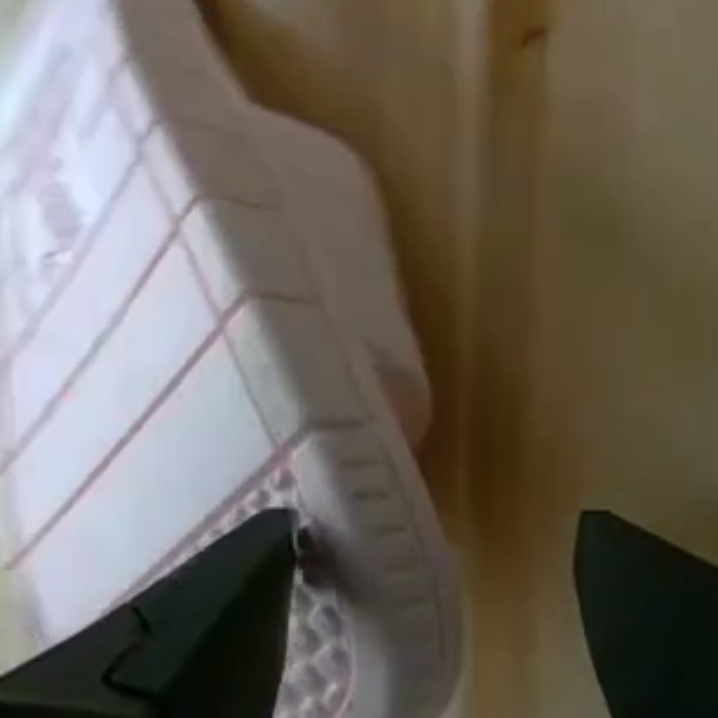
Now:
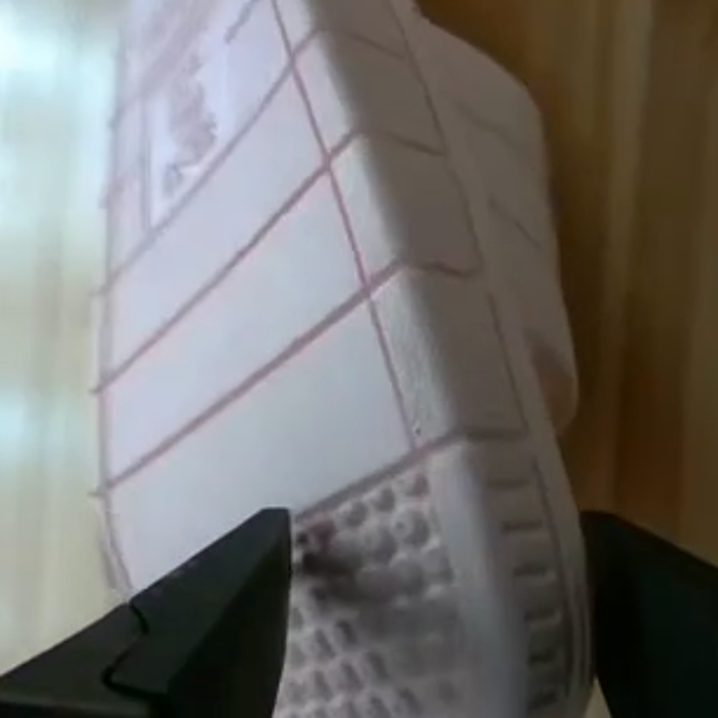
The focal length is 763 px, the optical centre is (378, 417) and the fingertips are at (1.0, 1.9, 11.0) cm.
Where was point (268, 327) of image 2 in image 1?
[144, 380]
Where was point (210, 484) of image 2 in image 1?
[112, 530]
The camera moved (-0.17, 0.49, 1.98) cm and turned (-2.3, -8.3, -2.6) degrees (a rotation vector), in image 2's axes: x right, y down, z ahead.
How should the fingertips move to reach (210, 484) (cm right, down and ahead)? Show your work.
Match in image 1: (112, 530)
Lens distortion: too large to triangulate
Depth ≈ 13.3 cm
Right of the camera = (x − centre x) × depth / focal length = (210 − 378) × 13.3 / 763 = -2.9 cm
Down from the camera = (y − centre y) × depth / focal length = (484 − 417) × 13.3 / 763 = 1.2 cm
From the fingertips = (right, down, depth) − fingertips = (-2.9, 1.2, 13.3) − (1.0, 1.9, 11.0) = (-3.9, -0.7, 2.3) cm
Would the fingertips close on that exact spot? no
